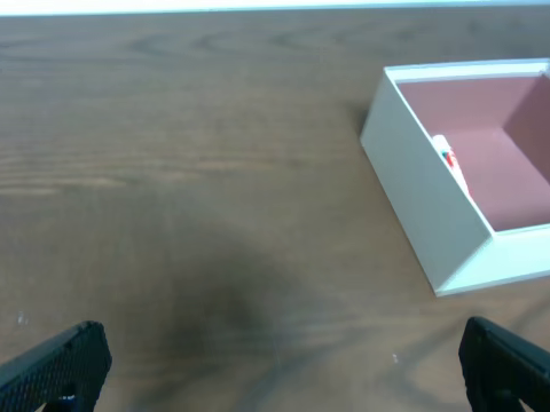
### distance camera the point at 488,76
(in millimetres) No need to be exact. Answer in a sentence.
Seen from the camera, the point at 488,76 lies at a depth of 372 mm.

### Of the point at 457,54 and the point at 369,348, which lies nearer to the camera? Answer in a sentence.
In the depth comparison of the point at 457,54 and the point at 369,348, the closer one is the point at 369,348.

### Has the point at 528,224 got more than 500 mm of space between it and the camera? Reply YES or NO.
NO.

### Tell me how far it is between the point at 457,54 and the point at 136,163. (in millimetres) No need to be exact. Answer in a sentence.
The distance separating the point at 457,54 and the point at 136,163 is roughly 483 mm.

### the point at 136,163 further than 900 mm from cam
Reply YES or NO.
NO.

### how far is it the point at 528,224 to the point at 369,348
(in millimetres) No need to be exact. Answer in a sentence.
The segment joining the point at 528,224 and the point at 369,348 has a length of 212 mm.

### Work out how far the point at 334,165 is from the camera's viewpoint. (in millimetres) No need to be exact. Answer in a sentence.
The distance from the camera to the point at 334,165 comes out to 392 mm.

